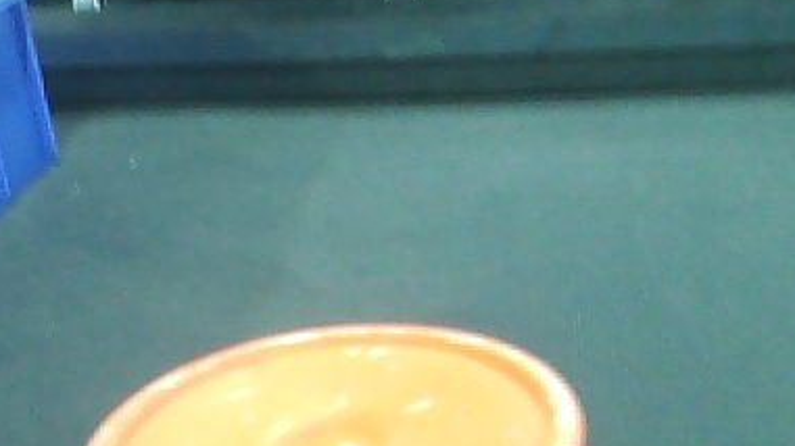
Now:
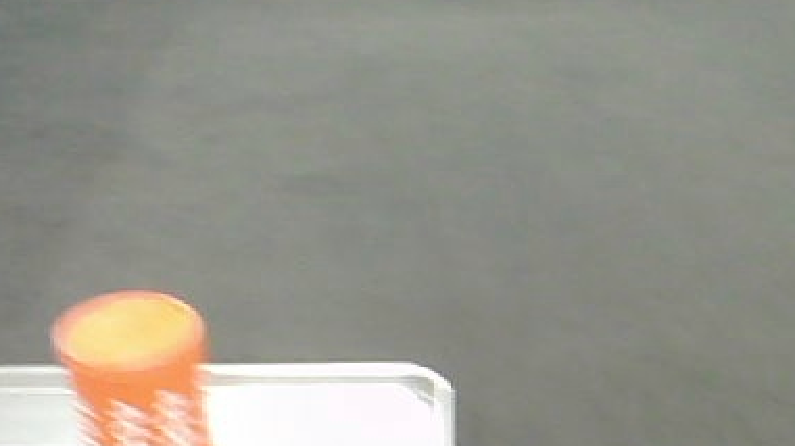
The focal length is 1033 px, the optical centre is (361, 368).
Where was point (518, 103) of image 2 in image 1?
[639, 238]
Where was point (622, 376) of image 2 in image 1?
out of view
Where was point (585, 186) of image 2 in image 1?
[702, 326]
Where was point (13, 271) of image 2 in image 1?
hidden
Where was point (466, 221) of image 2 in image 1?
[589, 359]
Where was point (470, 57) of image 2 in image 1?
[594, 190]
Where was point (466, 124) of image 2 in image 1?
[590, 259]
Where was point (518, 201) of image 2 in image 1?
[638, 339]
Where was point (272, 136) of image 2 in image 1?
[411, 269]
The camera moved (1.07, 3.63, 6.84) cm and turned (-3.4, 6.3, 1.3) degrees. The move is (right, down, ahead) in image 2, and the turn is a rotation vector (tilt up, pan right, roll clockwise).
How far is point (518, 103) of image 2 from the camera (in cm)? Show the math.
In image 1: (639, 238)
Lens distortion: small
Corrected for the turn = (639, 238) rotated by (3.4, -6.3, -1.3) degrees = (519, 174)
Parallax in y = 174 - 103 = 71 px
Pixels from centre = 174 - 368 = -194 px
Depth = (focal length * move down - pixels from centre * move ahead) / parallax = (1033 * 3.63 - (-194) * 6.84) / 71 = (3749.79 - (-1326.96)) / 71 = 5076.75 / 71 = 71.5 cm
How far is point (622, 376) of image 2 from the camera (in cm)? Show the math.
In image 1: out of view, so can't triangulate
Depth: about 45.3 cm
